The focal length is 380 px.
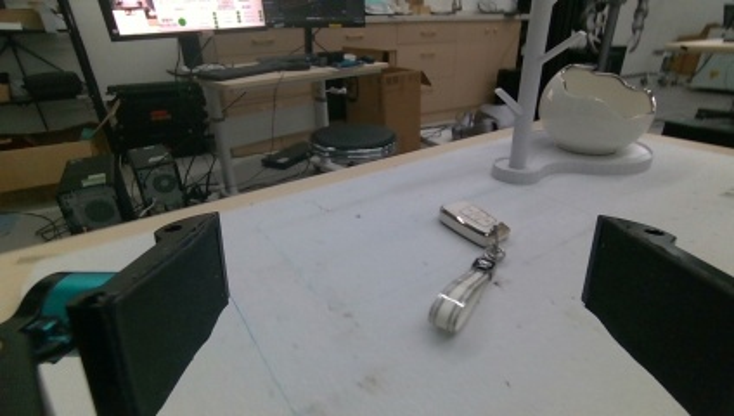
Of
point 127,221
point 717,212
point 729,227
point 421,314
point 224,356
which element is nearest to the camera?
point 224,356

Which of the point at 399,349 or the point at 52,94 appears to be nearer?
the point at 399,349

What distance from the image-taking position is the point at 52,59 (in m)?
2.289

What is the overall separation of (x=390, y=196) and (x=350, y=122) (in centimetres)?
231.9

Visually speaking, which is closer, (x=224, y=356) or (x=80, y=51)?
(x=224, y=356)

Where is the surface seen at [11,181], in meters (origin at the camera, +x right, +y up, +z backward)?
(-1.725, 0.131, -1.808)

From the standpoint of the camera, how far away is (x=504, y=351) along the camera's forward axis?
22.6 centimetres

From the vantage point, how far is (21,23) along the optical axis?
2072 mm

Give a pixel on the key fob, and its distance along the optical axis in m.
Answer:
(471,221), 0.341 m

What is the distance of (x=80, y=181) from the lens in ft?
4.151

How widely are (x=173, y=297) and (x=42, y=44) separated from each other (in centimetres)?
306.4

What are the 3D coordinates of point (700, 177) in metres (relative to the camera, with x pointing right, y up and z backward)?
(0.407, 0.037, -0.455)

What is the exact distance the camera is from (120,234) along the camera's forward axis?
36.3 centimetres

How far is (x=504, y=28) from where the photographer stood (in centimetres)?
330.6

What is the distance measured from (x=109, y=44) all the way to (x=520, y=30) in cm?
326.8

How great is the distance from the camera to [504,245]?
330mm

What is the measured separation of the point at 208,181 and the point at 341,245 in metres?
1.958

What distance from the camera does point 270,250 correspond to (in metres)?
0.331
